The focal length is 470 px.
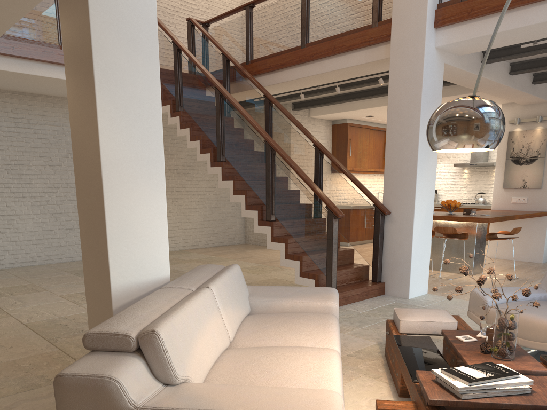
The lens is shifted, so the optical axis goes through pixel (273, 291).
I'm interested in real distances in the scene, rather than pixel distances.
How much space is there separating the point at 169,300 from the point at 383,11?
500 centimetres

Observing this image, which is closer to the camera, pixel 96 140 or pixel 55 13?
pixel 96 140

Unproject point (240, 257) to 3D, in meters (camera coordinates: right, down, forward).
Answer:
(-0.65, -0.67, 9.09)

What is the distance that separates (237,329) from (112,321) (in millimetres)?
1097

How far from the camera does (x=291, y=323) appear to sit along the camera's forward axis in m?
3.16

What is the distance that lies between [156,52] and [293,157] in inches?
150

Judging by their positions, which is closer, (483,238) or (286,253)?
(286,253)

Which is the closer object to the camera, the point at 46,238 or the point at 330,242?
the point at 330,242

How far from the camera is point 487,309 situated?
3.70 meters

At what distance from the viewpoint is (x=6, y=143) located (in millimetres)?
7577

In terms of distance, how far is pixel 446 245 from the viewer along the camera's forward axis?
24.4 ft

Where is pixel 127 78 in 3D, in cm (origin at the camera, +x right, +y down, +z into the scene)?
(-91, -133, 291)

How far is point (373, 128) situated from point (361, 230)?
5857mm

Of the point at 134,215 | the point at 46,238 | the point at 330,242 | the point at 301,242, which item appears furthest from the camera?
the point at 46,238

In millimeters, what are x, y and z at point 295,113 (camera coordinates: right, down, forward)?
(463, -3728, 9730)

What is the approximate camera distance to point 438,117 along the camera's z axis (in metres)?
1.97

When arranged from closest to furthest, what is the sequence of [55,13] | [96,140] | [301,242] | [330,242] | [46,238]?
[96,140] < [330,242] < [301,242] < [55,13] < [46,238]

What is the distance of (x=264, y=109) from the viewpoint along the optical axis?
273 inches

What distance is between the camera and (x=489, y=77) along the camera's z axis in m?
6.20

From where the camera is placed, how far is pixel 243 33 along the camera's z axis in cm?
745

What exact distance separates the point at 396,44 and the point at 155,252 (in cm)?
397

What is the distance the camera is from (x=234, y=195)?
6.27 meters

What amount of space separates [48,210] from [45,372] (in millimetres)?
5622
